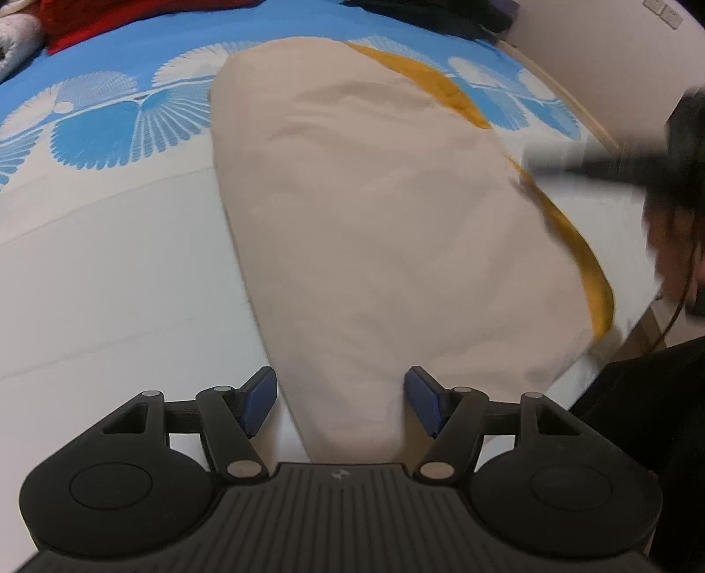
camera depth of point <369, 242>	17.6 cm
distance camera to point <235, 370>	20.8 cm
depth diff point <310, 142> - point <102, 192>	-5.2 cm
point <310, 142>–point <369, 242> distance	7.7 cm
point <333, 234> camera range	17.7 cm
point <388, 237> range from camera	17.8 cm
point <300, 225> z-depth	18.0 cm
